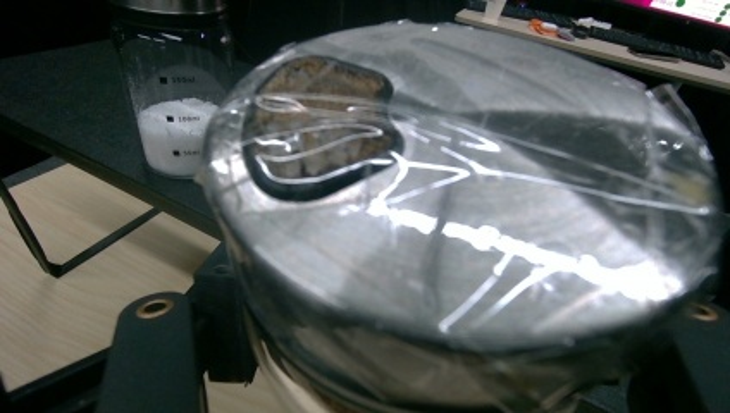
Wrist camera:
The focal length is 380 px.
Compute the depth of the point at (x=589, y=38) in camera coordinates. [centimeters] about 125.8 cm
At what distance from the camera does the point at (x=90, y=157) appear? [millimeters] about 252 mm
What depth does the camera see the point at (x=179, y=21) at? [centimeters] about 21.4 cm
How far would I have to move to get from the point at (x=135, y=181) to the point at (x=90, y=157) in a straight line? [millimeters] about 43 mm
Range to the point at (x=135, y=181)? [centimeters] about 24.1 cm
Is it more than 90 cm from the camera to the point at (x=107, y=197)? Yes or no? no
